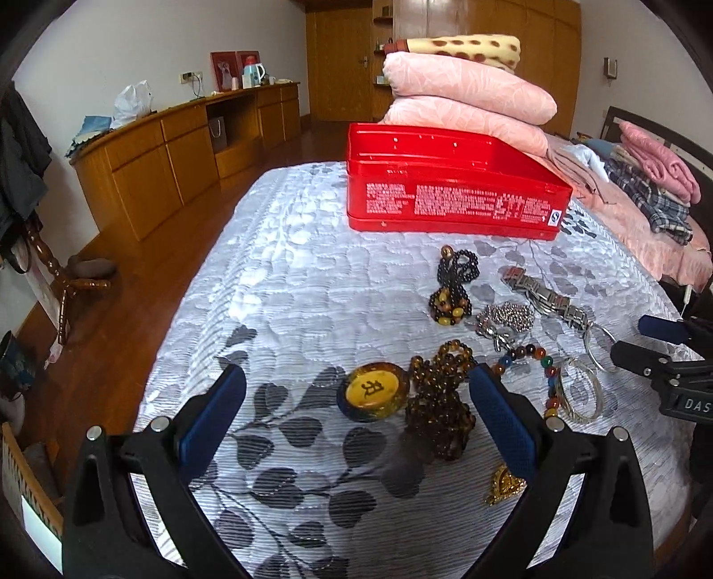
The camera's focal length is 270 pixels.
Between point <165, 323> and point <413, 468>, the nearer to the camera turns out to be point <413, 468>.
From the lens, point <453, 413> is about 4.8 in away.
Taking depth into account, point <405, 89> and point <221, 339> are 40.2 in apart.
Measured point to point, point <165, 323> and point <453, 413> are 39.3 in apart.
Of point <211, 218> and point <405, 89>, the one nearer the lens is point <405, 89>.
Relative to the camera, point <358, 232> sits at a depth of 10.1 in.
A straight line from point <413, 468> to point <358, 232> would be 8.1 in long.
